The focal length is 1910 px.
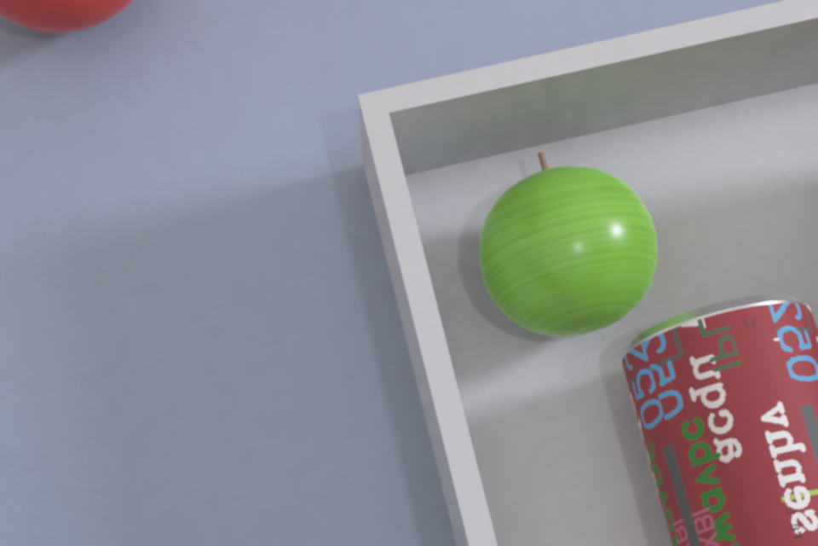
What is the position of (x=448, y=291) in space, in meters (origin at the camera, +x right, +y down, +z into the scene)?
(0.016, 0.007, 0.771)

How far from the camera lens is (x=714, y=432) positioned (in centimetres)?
68.2

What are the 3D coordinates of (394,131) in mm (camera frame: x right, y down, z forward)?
(-6, -54, 737)

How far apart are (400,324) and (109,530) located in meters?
0.141

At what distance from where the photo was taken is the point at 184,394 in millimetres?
762

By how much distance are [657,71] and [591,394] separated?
0.426ft

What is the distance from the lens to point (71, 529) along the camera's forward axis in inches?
29.38

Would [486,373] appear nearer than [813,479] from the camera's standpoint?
No

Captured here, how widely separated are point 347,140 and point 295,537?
0.167 meters

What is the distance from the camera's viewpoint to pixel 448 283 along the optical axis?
772mm

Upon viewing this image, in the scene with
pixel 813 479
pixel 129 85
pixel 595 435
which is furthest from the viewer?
pixel 129 85

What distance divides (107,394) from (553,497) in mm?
182

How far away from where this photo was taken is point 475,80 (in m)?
0.721

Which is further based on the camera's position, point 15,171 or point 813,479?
point 15,171

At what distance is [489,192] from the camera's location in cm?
78.4

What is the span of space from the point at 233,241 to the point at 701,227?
19.2 cm

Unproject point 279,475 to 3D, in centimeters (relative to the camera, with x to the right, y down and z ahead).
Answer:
(-5.1, 8.0, 75.2)

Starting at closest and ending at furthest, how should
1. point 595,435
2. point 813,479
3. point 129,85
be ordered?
point 813,479
point 595,435
point 129,85

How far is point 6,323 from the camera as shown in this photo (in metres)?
0.771

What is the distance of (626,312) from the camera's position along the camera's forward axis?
2.400ft

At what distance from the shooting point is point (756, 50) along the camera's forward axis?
2.446 ft

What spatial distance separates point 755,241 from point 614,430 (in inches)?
3.89
